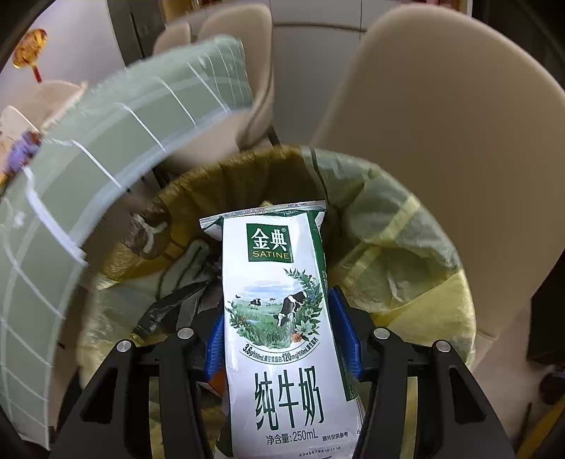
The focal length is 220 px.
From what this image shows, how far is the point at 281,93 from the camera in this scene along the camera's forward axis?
3.141 feet

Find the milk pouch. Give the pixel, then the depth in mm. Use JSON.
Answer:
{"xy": [279, 317], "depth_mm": 93}

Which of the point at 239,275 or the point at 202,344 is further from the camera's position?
the point at 239,275

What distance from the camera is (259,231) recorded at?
4.65 inches

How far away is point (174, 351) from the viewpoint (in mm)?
63

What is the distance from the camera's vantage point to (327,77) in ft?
2.584

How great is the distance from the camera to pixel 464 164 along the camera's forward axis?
0.182 m

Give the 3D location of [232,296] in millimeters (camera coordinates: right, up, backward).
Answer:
(-24, -27, -98)

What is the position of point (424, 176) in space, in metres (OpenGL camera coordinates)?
(0.180, 0.079, -0.229)

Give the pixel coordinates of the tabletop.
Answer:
(88, 148)

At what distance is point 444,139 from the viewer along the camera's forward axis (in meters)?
0.187

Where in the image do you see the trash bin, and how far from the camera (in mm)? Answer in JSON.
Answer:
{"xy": [406, 226], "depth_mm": 111}

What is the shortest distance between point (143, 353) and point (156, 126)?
15.5 cm

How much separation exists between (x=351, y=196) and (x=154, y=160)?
13.8cm

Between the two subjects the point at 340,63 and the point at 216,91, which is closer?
the point at 216,91

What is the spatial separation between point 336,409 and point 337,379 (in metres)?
0.014

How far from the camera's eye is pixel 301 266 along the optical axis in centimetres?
10.9

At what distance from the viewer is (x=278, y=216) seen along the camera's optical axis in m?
0.125

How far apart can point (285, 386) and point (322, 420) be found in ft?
0.072

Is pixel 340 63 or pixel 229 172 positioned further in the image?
pixel 340 63

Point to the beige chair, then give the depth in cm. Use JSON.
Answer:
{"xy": [441, 148], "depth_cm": 19.6}
